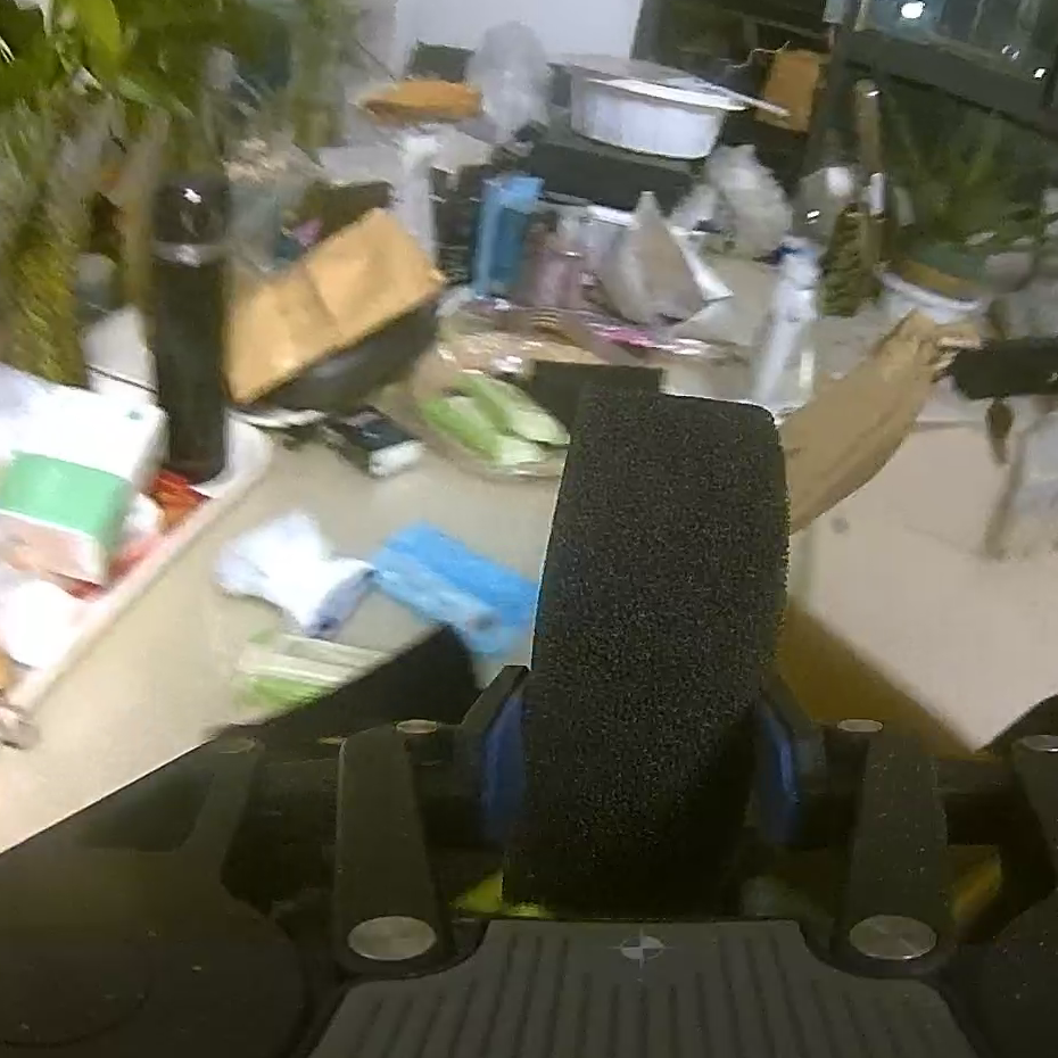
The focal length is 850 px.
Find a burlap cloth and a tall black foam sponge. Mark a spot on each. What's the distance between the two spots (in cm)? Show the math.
Burlap cloth: pixel (865, 419), depth ≈ 26.8 cm
Tall black foam sponge: pixel (660, 601), depth ≈ 11.7 cm
Difference across the image ≈ 8.1 cm
Depth difference = 26.8 − 11.7 = 15.1 cm
Straight-line distance = √(difference across the image² + depth difference²) = √(8.1² + 15.1²) = 17.1 cm
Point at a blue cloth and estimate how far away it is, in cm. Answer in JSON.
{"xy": [455, 589], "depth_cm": 52.6}
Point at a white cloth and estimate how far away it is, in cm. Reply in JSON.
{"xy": [296, 572], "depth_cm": 47.7}
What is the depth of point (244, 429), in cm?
62.3
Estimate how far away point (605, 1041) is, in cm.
4.8
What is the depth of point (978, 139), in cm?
187.2
